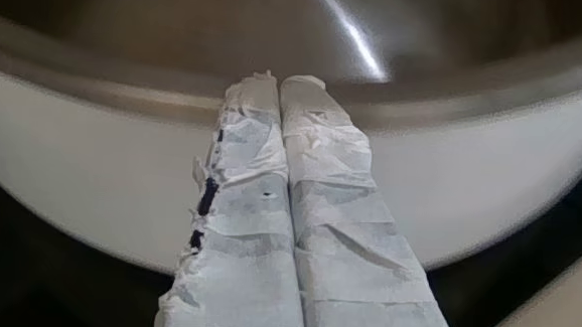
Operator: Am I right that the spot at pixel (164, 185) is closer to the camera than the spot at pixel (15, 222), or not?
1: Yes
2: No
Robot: 1
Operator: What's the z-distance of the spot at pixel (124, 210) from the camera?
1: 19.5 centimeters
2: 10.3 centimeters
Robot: 1
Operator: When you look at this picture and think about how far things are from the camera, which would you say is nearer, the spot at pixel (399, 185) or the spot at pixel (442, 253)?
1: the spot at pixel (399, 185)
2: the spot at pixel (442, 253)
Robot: 1
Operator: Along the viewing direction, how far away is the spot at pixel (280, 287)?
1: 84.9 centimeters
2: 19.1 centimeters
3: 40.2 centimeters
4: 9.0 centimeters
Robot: 4
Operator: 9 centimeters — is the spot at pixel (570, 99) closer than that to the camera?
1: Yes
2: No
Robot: 2
